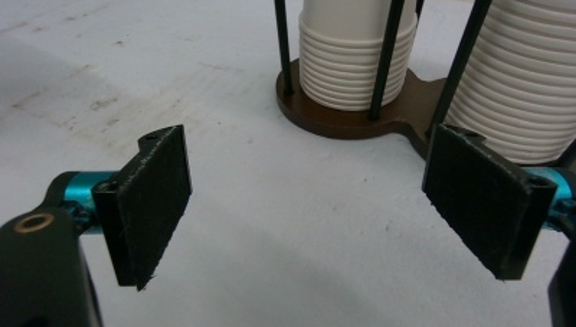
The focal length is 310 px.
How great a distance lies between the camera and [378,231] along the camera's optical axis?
15.7 centimetres

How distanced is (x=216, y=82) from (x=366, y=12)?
0.451ft

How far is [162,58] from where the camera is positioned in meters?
0.296

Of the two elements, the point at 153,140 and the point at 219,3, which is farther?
the point at 219,3

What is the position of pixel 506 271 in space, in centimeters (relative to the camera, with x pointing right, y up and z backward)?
(5.4, -2.7, -7.8)

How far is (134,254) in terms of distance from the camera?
0.237 feet

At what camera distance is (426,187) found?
0.354 feet

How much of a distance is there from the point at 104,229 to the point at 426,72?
25.7 cm

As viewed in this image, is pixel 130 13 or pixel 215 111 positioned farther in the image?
pixel 130 13

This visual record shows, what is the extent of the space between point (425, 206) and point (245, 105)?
141 millimetres

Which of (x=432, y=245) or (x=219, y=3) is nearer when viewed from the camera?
(x=432, y=245)

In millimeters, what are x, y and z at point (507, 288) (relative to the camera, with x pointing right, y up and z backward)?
(94, -54, -135)

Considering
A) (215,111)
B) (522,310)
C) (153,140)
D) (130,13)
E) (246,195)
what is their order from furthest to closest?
(130,13)
(215,111)
(246,195)
(522,310)
(153,140)

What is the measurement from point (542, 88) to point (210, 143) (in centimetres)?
18.1

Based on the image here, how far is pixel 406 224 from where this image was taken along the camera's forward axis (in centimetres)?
15.9

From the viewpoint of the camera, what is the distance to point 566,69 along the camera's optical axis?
0.443 ft

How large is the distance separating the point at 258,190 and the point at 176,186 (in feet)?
0.272

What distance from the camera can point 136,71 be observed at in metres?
0.282

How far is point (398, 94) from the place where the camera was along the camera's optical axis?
21.9cm

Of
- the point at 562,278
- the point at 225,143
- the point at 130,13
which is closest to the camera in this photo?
the point at 562,278

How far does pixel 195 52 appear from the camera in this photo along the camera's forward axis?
11.79 inches

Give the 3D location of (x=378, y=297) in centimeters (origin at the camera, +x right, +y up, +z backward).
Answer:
(3.9, -5.8, -13.5)

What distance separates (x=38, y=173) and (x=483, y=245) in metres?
0.243
